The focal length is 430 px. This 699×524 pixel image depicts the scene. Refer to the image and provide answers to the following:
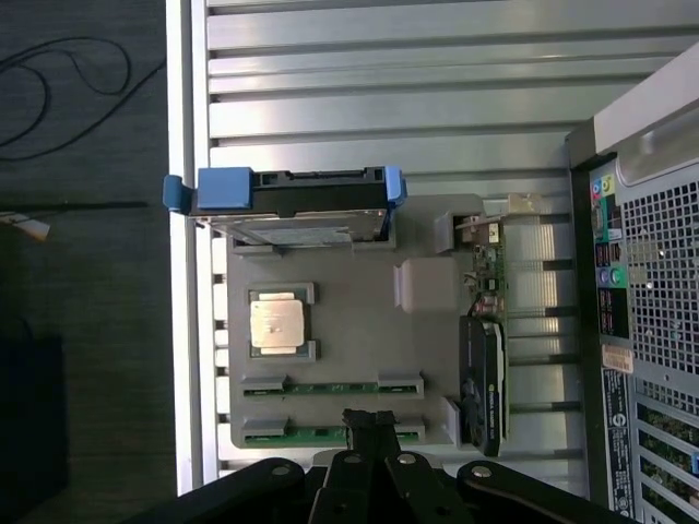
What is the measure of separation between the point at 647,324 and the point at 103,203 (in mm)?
1335

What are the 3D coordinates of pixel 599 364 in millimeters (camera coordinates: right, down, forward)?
(201, 78, 343)

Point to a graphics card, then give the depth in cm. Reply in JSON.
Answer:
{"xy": [485, 381], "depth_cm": 28.2}

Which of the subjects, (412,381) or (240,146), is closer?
(412,381)

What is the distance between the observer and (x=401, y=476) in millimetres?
99

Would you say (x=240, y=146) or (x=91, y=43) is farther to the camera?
(x=91, y=43)

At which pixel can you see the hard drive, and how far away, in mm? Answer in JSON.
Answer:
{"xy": [288, 213], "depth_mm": 214}

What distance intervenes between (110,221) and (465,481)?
4.527 feet

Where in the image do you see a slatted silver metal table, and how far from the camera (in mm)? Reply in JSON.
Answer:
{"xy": [382, 66], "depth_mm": 378}

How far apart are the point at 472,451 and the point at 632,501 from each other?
127 millimetres

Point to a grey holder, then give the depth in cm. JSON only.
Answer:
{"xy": [360, 350], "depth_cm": 35.6}

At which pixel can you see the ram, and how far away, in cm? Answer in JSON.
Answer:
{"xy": [318, 432], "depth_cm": 34.6}

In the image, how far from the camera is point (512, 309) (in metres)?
0.36

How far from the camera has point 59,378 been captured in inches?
48.11

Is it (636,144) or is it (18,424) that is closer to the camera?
(636,144)

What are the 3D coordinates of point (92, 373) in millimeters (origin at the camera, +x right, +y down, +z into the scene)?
(-741, 309, 1231)

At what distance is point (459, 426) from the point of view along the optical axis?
0.32 meters

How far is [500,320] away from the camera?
0.28m

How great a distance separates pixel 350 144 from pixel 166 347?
3.449 ft

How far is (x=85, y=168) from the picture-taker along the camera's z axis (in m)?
1.27

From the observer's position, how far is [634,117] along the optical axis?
26.7 cm

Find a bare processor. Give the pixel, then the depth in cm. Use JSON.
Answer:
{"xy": [275, 325], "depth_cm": 34.7}

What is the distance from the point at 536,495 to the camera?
0.09 meters
